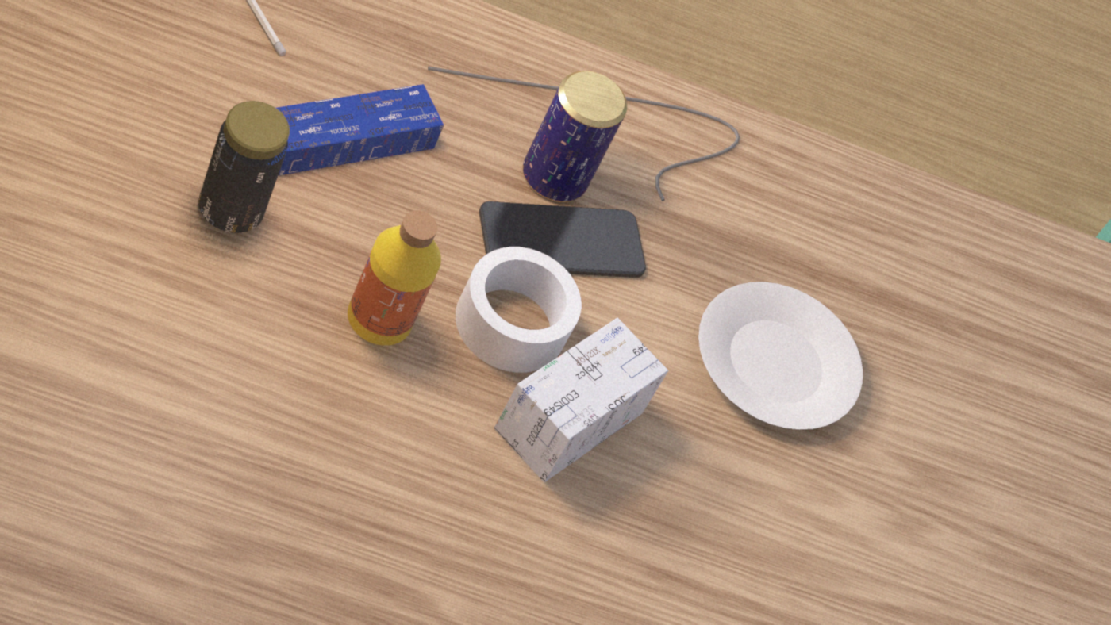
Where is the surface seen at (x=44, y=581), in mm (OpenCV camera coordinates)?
(-402, 212, 1899)

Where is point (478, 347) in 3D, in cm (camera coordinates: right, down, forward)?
(-6.9, 3.1, 214.3)

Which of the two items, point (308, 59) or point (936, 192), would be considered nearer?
point (308, 59)

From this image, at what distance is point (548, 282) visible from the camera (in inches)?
85.77

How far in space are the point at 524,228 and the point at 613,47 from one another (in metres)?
1.52

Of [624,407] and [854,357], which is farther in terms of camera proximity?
[854,357]

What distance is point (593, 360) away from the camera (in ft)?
6.87

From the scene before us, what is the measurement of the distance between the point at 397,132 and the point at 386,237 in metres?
0.20

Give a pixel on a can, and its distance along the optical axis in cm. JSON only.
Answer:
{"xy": [574, 136], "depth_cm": 220.2}

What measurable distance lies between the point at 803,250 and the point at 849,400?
18.3 cm

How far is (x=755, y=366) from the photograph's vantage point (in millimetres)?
2236

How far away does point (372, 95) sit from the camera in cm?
223.7

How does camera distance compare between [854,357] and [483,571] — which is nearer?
[483,571]

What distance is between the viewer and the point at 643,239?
7.508 ft

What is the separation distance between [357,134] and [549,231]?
0.20 meters

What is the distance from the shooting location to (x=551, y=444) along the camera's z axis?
2061mm

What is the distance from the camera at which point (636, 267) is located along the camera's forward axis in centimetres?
225.5

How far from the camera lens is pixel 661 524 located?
2.11 meters
